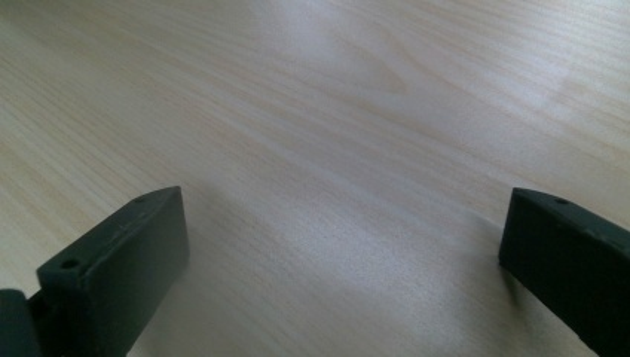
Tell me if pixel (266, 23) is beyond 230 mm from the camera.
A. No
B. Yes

A. No

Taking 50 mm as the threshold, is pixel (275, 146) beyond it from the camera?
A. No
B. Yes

B. Yes

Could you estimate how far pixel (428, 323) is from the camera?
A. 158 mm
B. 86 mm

B. 86 mm

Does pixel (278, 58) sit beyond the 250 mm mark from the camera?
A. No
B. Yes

A. No

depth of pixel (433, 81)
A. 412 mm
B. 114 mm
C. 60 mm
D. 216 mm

B. 114 mm

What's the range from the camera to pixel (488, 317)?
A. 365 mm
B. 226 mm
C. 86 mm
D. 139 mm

C. 86 mm

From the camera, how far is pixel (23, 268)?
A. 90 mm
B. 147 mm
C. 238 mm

A. 90 mm

